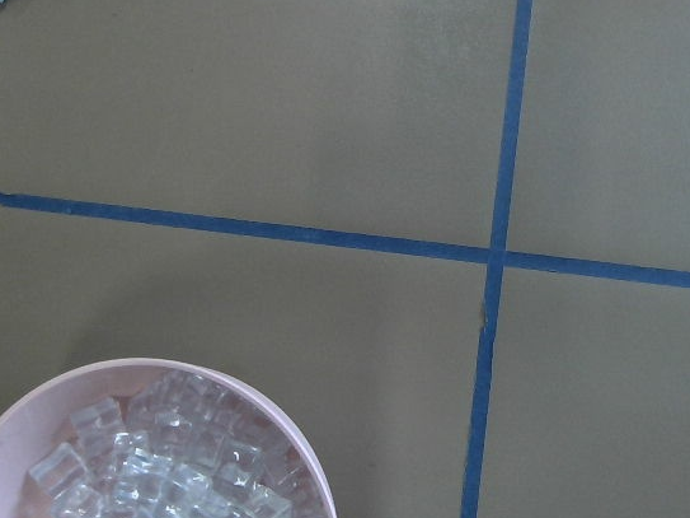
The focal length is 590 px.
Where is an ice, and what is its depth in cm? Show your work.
Position in the image: (55, 472)
Edges: (47, 456), (70, 485)
Span in the image = √((70 - 47)² + (485 - 456)²) = 37 px
Physical span ≈ 2.2 cm
Depth = focal length · physical span / span in the image = 590 · 2.2 / 37 = 35.1 cm
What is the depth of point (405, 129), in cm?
39.2
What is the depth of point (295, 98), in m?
0.399
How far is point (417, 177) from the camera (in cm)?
38.8
